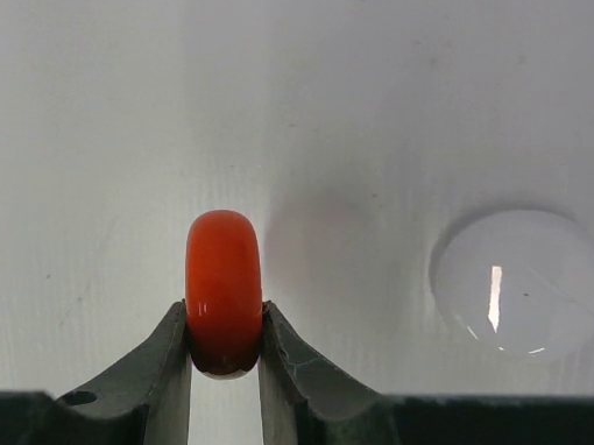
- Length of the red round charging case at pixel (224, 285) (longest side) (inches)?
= 1.8
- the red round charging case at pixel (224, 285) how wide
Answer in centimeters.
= 1.9
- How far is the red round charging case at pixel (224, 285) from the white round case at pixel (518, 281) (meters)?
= 0.094
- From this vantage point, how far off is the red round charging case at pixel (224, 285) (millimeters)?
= 113
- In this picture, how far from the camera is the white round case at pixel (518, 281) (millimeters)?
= 139
